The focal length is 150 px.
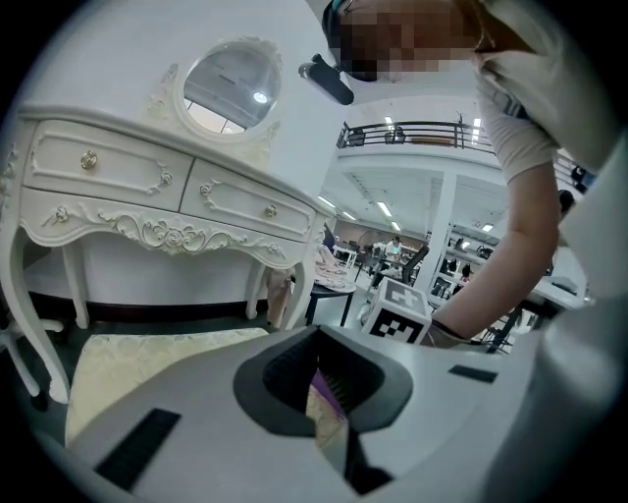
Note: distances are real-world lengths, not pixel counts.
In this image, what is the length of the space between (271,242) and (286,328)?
1.397ft

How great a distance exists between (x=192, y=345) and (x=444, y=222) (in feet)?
9.168

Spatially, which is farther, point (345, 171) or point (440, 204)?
point (345, 171)

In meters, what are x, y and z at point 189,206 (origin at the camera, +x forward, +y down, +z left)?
(0.250, -0.095, 0.262)

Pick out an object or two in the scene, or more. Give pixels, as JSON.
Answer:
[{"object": "round mirror", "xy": [227, 87]}, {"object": "seat", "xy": [148, 360]}]

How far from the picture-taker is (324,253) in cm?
98.6

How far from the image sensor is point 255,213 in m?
0.355

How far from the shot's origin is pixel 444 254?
1843 millimetres

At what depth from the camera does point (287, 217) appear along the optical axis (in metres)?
0.418

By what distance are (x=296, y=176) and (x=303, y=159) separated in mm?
127

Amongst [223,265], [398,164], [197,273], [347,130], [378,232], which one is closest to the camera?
[197,273]

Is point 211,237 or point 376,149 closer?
point 211,237

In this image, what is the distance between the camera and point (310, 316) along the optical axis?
2.182 feet

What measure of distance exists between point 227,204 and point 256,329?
285mm

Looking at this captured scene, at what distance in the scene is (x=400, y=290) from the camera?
16.7 cm

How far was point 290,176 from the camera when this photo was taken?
0.841m

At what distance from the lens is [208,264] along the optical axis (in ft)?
2.209

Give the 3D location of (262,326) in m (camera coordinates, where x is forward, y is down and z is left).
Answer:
(0.856, 0.479, 0.331)
